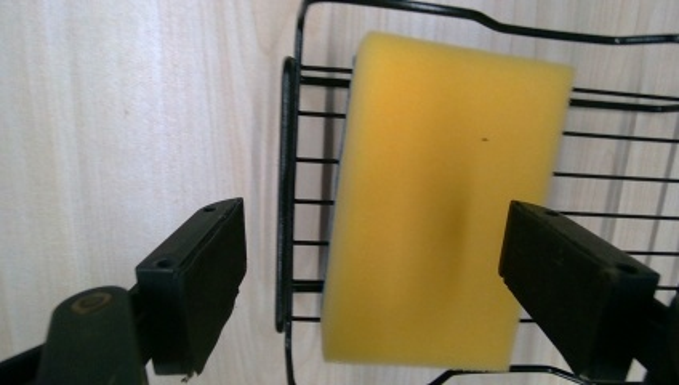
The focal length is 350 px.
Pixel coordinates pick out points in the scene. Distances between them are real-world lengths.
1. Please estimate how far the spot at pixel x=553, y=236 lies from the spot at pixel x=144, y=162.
Approx. 171 mm
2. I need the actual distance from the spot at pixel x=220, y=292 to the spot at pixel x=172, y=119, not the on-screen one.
Approx. 119 mm
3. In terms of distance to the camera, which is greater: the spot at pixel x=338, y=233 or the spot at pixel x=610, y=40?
The spot at pixel x=610, y=40
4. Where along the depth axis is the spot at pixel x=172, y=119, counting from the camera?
Approx. 167 mm
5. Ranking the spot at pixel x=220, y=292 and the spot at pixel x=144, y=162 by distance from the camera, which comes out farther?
The spot at pixel x=144, y=162
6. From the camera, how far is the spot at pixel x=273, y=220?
Approx. 181 mm
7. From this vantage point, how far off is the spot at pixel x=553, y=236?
Approx. 76 mm
